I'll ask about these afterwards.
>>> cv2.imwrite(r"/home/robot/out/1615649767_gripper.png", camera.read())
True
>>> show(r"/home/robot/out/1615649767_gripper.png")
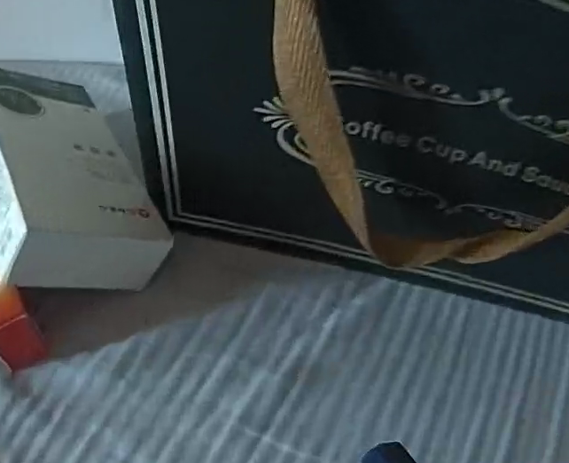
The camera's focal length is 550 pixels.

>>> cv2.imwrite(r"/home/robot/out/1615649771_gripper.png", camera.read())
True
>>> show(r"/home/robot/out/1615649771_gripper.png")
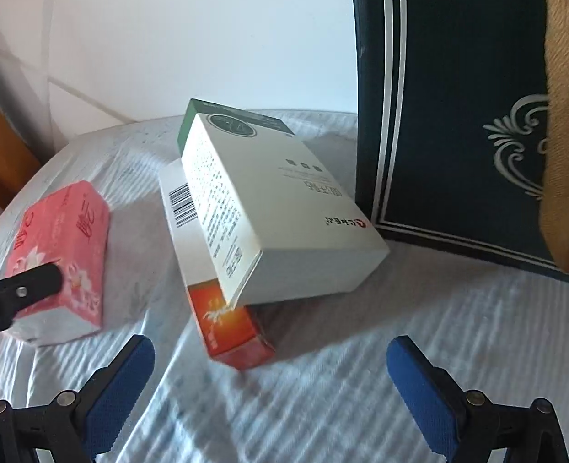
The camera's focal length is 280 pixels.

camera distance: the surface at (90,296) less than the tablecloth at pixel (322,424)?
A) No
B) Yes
A
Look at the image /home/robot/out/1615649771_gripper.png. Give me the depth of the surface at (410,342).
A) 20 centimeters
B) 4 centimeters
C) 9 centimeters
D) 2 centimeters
C
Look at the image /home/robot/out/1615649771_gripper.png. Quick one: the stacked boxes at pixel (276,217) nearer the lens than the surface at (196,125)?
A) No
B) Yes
B
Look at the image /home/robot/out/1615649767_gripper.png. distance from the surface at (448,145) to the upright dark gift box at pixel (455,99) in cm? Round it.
2 centimeters
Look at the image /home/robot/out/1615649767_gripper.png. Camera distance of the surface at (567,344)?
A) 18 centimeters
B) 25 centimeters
B
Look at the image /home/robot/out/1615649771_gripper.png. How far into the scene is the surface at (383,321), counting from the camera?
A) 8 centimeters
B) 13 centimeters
B
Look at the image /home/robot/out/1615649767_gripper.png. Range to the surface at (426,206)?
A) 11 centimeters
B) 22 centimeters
B
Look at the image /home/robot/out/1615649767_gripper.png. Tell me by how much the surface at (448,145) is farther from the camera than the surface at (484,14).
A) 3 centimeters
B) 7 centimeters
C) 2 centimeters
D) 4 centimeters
D
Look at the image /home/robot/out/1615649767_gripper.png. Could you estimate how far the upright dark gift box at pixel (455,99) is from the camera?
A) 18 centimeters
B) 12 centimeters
A
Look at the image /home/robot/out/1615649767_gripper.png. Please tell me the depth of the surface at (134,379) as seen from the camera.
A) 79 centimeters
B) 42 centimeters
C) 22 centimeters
C
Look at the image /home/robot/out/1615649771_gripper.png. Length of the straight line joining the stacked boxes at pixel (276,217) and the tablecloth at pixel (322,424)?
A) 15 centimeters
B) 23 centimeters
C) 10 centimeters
C
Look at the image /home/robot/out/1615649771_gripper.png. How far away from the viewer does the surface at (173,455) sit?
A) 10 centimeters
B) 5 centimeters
A
